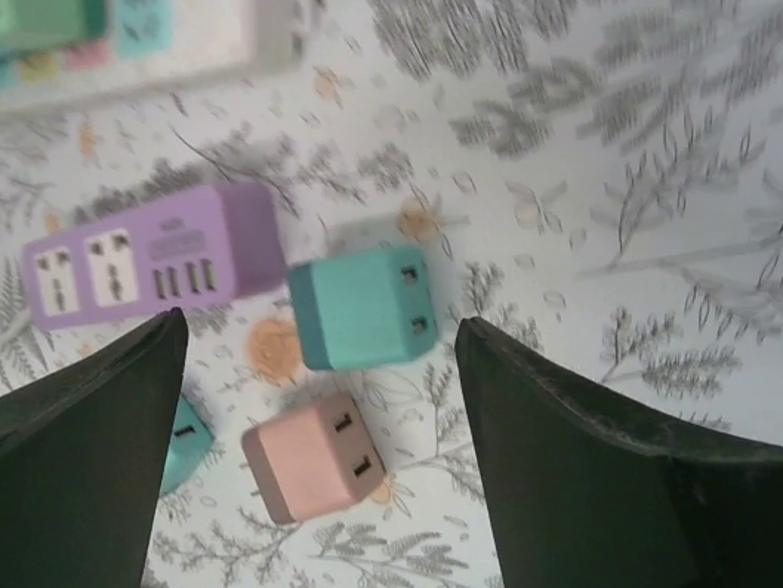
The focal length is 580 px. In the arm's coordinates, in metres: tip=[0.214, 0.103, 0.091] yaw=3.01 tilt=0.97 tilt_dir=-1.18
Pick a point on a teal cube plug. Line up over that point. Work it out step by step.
Teal cube plug: at (17, 6)
Spot straight below the gripper: (445, 293)
Error right in the image: about -0.144 m
Error up in the image: about 0.108 m
Image right, in the arm's axes = (cos(yaw), sin(yaw)) = (cos(3.01), sin(3.01)) = (-0.991, 0.131)
Image up, in the arm's axes = (-sin(yaw), cos(yaw)) = (-0.131, -0.991)
Move = error right * image right + error up * image up = -0.144 * (-0.991, 0.131) + 0.108 * (-0.131, -0.991) = (0.129, -0.126) m
New position = tip + move = (0.214, 0.103) + (0.129, -0.126) = (0.343, -0.023) m
Length of the move = sqrt(0.129^2 + (-0.126)^2) = 0.180 m
Lined up already (within 0.02 m)? 0.180 >= 0.02, so no
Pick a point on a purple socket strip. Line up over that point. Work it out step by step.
Purple socket strip: at (200, 246)
Spot straight below the gripper: (445, 293)
Error right in the image: about -0.092 m
Error up in the image: about 0.015 m
Image right, in the arm's axes = (cos(yaw), sin(yaw)) = (cos(3.01), sin(3.01)) = (-0.991, 0.131)
Image up, in the arm's axes = (-sin(yaw), cos(yaw)) = (-0.131, -0.991)
Move = error right * image right + error up * image up = -0.092 * (-0.991, 0.131) + 0.015 * (-0.131, -0.991) = (0.089, -0.027) m
New position = tip + move = (0.214, 0.103) + (0.089, -0.027) = (0.303, 0.076) m
Length of the move = sqrt(0.089^2 + (-0.027)^2) = 0.093 m
Lined up already (within 0.02 m)? 0.093 >= 0.02, so no
